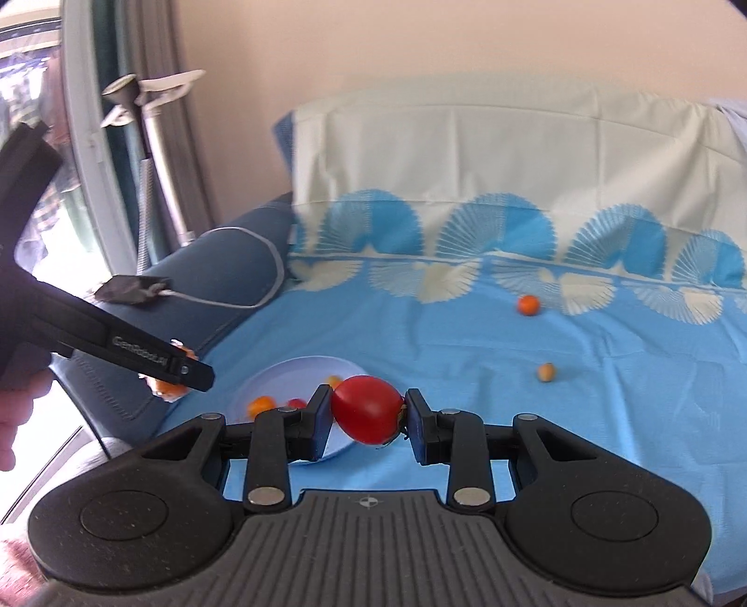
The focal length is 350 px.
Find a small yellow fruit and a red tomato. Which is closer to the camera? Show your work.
Small yellow fruit: at (546, 371), depth ≈ 44.2 cm
Red tomato: at (367, 407), depth ≈ 12.2 cm
Comparison: 12.2 < 44.2
Answer: red tomato
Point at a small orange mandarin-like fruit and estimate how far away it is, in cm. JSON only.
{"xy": [527, 306], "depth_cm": 57.3}
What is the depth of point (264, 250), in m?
0.736
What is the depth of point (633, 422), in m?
0.343
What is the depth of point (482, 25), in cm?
58.8
